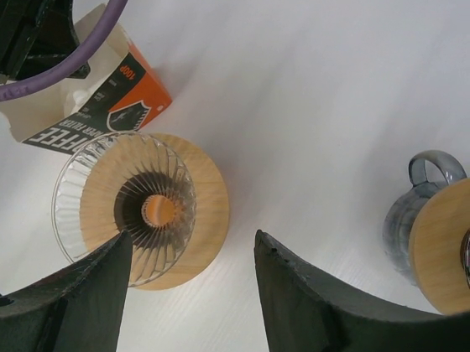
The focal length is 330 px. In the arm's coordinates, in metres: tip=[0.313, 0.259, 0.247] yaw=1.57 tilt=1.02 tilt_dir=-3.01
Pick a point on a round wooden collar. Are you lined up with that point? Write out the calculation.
Round wooden collar: at (441, 225)
Spot straight below the gripper: (220, 239)
Offset right in the image ≈ 0.159 m
Offset up in the image ≈ 0.010 m
Image right, in the arm's axes = (cos(yaw), sin(yaw)) = (cos(1.57), sin(1.57)) = (0.001, 1.000)
Image up, in the arm's axes = (-sin(yaw), cos(yaw)) = (-1.000, 0.001)
Move = offset right * image right + offset up * image up = 0.159 * (0.001, 1.000) + 0.010 * (-1.000, 0.001) = (-0.010, 0.159) m
Target = tip + move = (0.313, 0.259) + (-0.010, 0.159) = (0.303, 0.418) m
Distance to move = sqrt((-0.010)^2 + 0.159^2) = 0.159 m
Lined up (within 0.02 m)? 0.159 >= 0.02, so no
